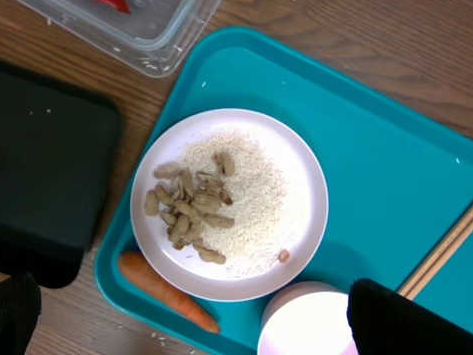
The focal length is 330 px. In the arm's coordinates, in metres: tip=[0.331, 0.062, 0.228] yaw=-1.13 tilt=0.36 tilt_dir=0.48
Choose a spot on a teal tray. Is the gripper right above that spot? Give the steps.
Teal tray: at (408, 171)
Where the gripper would land: (196, 189)
Error right in the picture ~ 0.209 m
Error up in the picture ~ 0.019 m
Picture right, in the arm's axes = (cos(yaw), sin(yaw)) = (cos(-1.13), sin(-1.13)) = (0.427, -0.904)
Picture up, in the arm's axes = (-sin(yaw), cos(yaw)) = (0.904, 0.427)
Move = error right * picture right + error up * picture up = 0.209 * (0.427, -0.904) + 0.019 * (0.904, 0.427) = (0.106, -0.181) m
Goal = tip + move = (0.331, 0.062) + (0.106, -0.181) = (0.437, -0.119) m
Length of the move = sqrt(0.106**2 + (-0.181)**2) = 0.210 m
Lined up (within 0.02 m)? 0.210 >= 0.02, so no
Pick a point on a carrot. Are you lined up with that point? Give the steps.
Carrot: at (135, 268)
Where the gripper would land: (196, 189)
Error right in the picture ~ -0.058 m
Error up in the picture ~ -0.078 m
Picture right, in the arm's axes = (cos(yaw), sin(yaw)) = (cos(-1.13), sin(-1.13)) = (0.427, -0.904)
Picture up, in the arm's axes = (-sin(yaw), cos(yaw)) = (0.904, 0.427)
Move = error right * picture right + error up * picture up = -0.058 * (0.427, -0.904) + (-0.078) * (0.904, 0.427) = (-0.095, 0.019) m
Goal = tip + move = (0.331, 0.062) + (-0.095, 0.019) = (0.236, 0.081) m
Length of the move = sqrt((-0.095)**2 + 0.019**2) = 0.097 m
Lined up (within 0.02 m)? 0.097 >= 0.02, so no
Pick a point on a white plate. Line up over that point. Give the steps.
White plate: at (197, 276)
Where the gripper would land: (196, 189)
Error right in the picture ~ 0.002 m
Error up in the picture ~ -0.092 m
Picture right, in the arm's axes = (cos(yaw), sin(yaw)) = (cos(-1.13), sin(-1.13)) = (0.427, -0.904)
Picture up, in the arm's axes = (-sin(yaw), cos(yaw)) = (0.904, 0.427)
Move = error right * picture right + error up * picture up = 0.002 * (0.427, -0.904) + (-0.092) * (0.904, 0.427) = (-0.082, -0.041) m
Goal = tip + move = (0.331, 0.062) + (-0.082, -0.041) = (0.249, 0.021) m
Length of the move = sqrt((-0.082)**2 + (-0.041)**2) = 0.092 m
Lined up before moving (within 0.02 m)? 0.092 >= 0.02, so no
